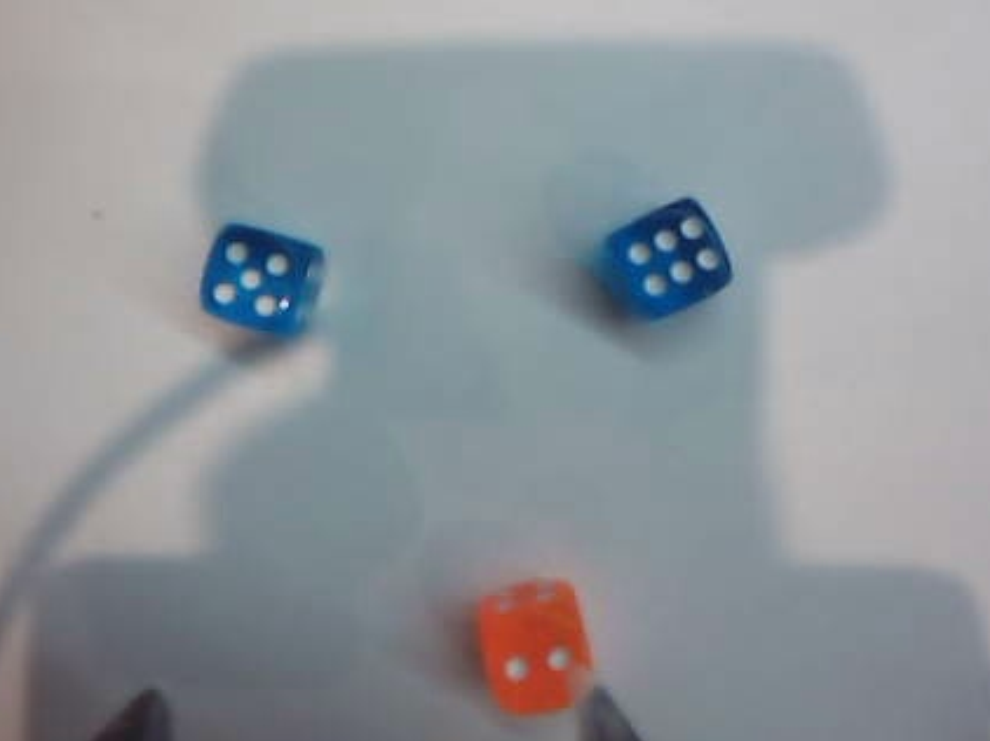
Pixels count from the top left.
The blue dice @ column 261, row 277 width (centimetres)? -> 1.4 cm.
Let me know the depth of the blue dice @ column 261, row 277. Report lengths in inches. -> 4.9 in.
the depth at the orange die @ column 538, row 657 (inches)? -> 4.8 in.
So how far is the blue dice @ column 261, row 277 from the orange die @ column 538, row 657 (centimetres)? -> 5.4 cm.
